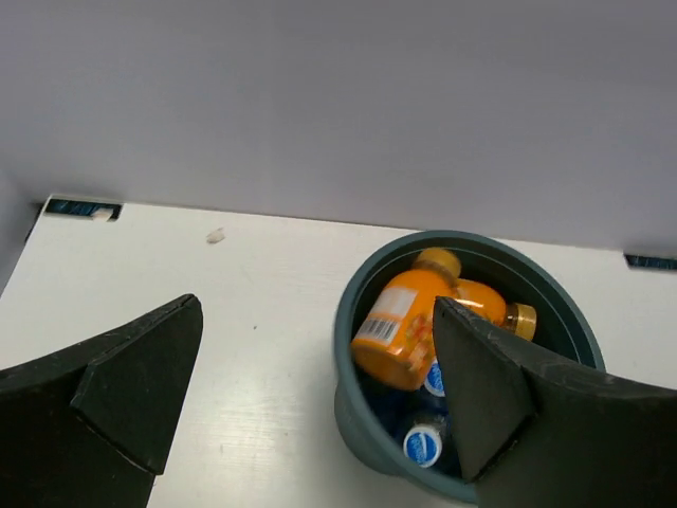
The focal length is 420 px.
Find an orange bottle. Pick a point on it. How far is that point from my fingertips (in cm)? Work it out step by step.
Where the fingertips would meet: at (315, 304), depth ~ 14.9 cm
Orange bottle: at (394, 348), depth ~ 30.1 cm
Ahead = object depth - fingertip depth = 30.1 - 14.9 = 15.2 cm
Right of the fingertips ~ 5.1 cm
Down from the fingertips ~ 4.9 cm
Total distance = sqrt(ahead**2 + right**2 + down**2) = sqrt(15.2**2 + 5.1**2 + 4.9**2) = 16.8 cm
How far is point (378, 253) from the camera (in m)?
0.377
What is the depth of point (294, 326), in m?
0.587
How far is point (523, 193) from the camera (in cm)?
61.9
